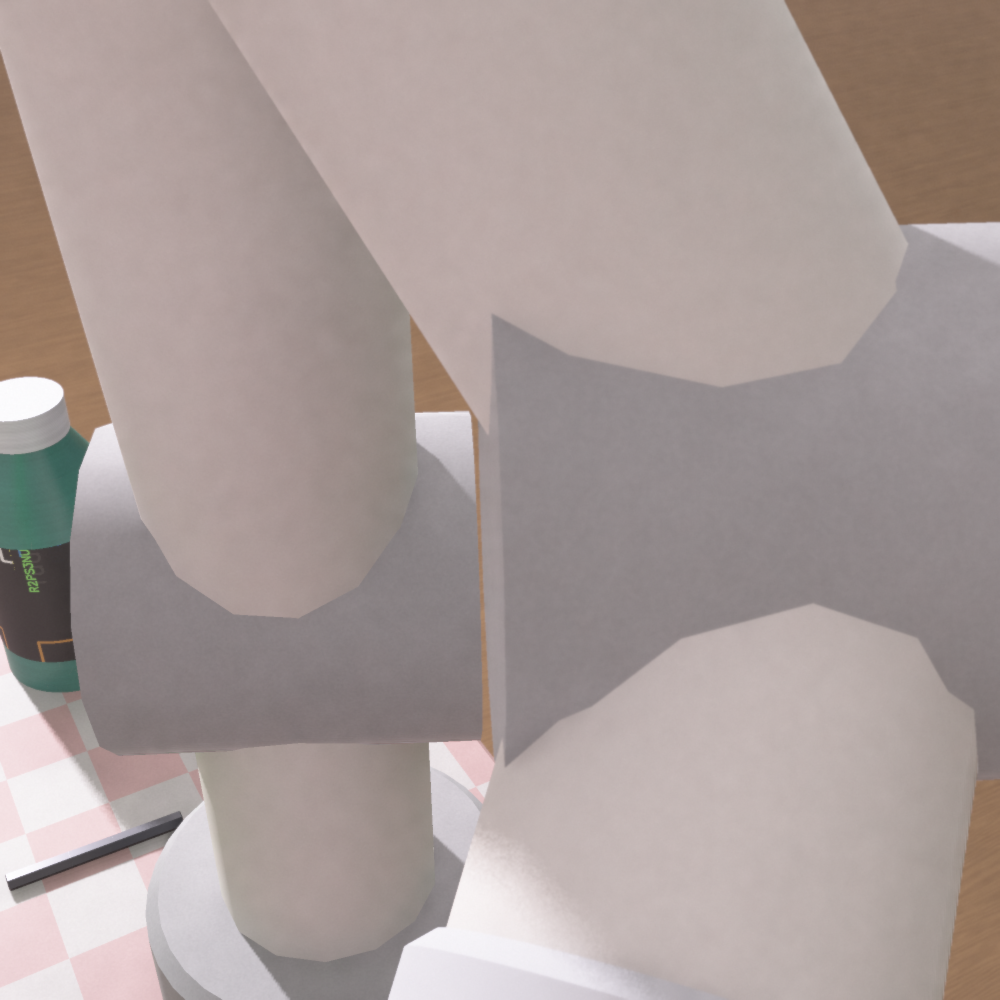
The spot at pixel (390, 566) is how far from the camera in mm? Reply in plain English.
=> 280 millimeters, roughly.
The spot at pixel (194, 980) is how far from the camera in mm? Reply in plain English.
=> 347 millimeters, roughly.
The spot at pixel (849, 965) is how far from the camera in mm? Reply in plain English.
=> 139 millimeters, roughly.
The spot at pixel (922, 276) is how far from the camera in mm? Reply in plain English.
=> 162 millimeters, roughly.
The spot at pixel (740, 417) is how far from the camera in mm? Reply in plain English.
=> 151 millimeters, roughly.
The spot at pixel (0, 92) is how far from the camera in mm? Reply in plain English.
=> 3923 millimeters, roughly.
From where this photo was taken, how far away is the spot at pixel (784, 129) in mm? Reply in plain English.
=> 151 millimeters.
